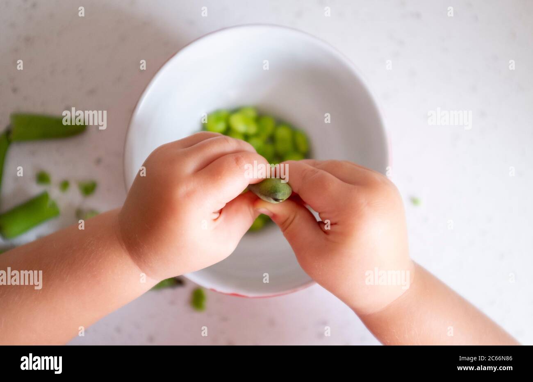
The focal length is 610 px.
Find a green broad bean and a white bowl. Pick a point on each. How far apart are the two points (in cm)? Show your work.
Green broad bean: at (272, 190), depth ≈ 30.0 cm
White bowl: at (273, 93), depth ≈ 39.0 cm
Gap in the image plane ≈ 6.2 cm
Depth gap = 39.0 - 30.0 = 9.0 cm
Straight-line distance = √(gap in the image plane² + depth gap²) = √(6.2² + 9.0²) = 10.9 cm
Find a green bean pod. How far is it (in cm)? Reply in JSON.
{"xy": [40, 127], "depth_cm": 39.6}
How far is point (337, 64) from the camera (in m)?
0.348
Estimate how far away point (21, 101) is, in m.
0.405
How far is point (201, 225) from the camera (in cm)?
30.6
